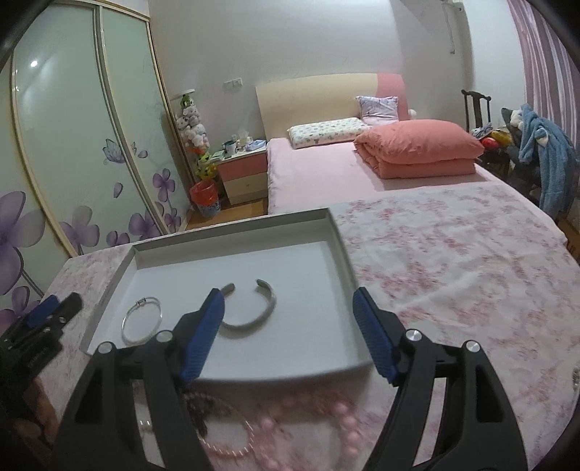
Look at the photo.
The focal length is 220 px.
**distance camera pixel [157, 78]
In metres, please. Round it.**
Around 1.5 m

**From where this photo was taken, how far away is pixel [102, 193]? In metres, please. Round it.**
Around 0.9 m

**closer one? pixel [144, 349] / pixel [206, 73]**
Pixel [144, 349]

